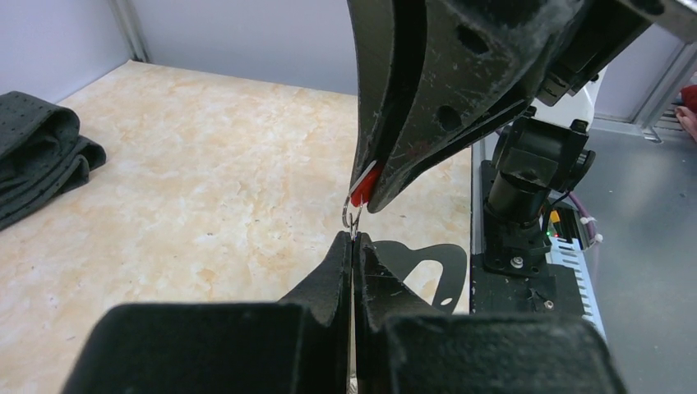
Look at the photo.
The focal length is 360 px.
### For this image, determine the depth of point 545,56. Report lengths in centimeters.
7.6

### What's the depth of point 191,91 in this frame (centimeters)?
65.7

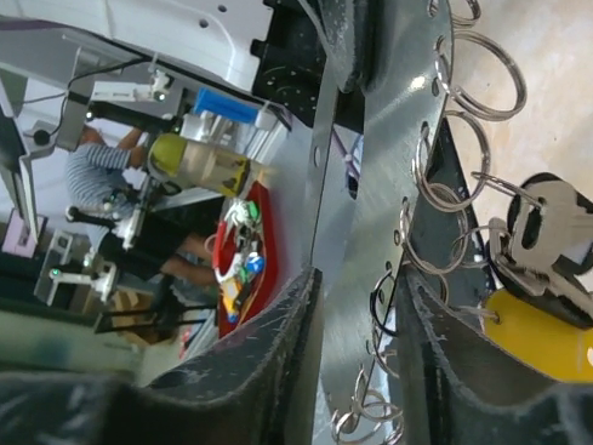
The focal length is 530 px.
### For this image, determine the depth of point 279,176. Report lengths in centimeters.
82.4

### What's the depth of point 365,70 in this frame (centimeters)?
14.2

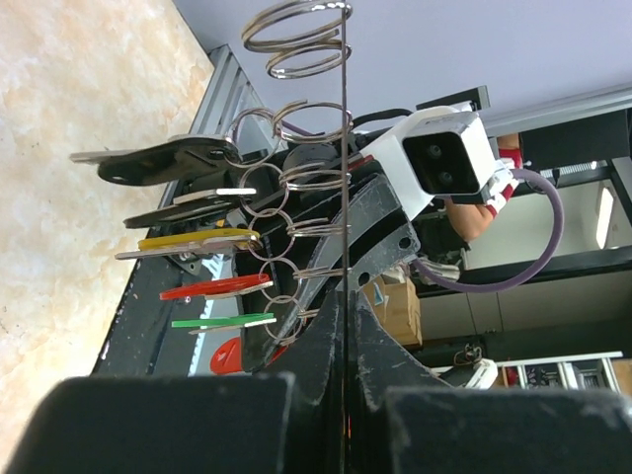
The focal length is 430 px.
### For this image, determine the depth of point 619,45. Report lengths in centimeters.
65.8

### What's the depth of point 625,378 in this frame (centimeters)?
297.2

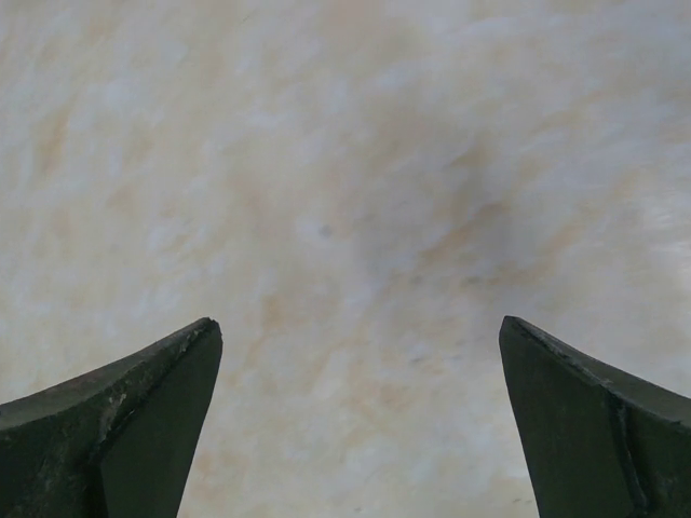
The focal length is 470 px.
### For this image, determine the depth of point 226,169. Report lengths in centimeters.
27.6

### What's the depth of point 64,187 in this frame (centimeters)?
33.2

